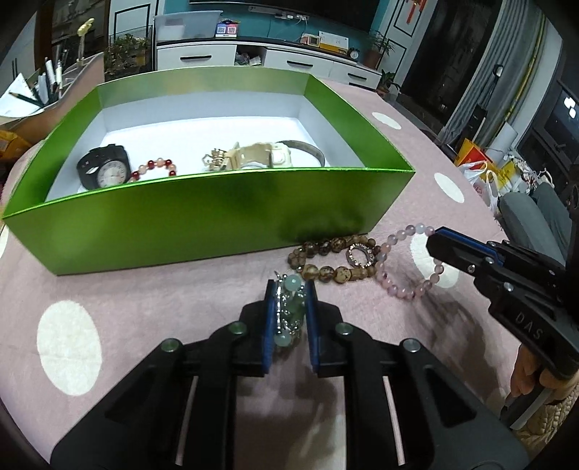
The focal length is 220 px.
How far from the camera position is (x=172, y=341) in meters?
0.07

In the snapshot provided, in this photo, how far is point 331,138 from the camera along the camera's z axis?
221mm

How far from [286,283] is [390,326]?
9.1 centimetres

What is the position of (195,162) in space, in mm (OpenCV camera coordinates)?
(-89, -63, 192)

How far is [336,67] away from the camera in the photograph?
1.55 m

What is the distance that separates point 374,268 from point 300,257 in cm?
5.9

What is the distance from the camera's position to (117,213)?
82 mm

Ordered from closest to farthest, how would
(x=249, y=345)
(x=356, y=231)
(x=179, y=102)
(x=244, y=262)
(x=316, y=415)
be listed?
(x=249, y=345) → (x=316, y=415) → (x=244, y=262) → (x=356, y=231) → (x=179, y=102)

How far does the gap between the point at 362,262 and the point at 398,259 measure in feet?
0.13

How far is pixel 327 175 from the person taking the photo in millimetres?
108

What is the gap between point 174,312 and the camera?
0.12 m

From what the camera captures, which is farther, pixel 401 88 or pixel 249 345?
pixel 401 88

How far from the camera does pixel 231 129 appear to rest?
0.24 meters

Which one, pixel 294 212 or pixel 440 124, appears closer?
pixel 294 212

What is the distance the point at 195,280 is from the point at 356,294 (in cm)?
11.2

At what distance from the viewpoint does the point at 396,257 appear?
0.18 metres

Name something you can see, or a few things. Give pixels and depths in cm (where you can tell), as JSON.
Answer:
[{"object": "green box", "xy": [217, 221], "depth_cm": 11.2}, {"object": "small sparkly ring", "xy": [360, 255]}, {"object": "brown bead bracelet", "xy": [326, 260]}, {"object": "green bead bracelet", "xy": [290, 307]}]

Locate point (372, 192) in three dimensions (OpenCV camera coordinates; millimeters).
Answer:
(53, -24, 134)
